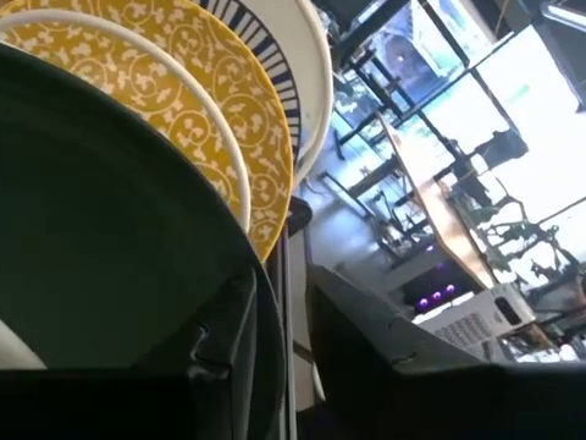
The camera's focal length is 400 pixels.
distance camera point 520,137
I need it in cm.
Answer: 370.0 cm, roughly.
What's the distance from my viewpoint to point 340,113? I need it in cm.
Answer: It's 424.8 cm away.
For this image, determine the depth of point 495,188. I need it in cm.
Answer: 376.9 cm from the camera.
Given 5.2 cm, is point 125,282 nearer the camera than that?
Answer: no
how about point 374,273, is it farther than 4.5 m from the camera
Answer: no
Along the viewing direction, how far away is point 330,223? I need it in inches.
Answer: That's 125.5 in.
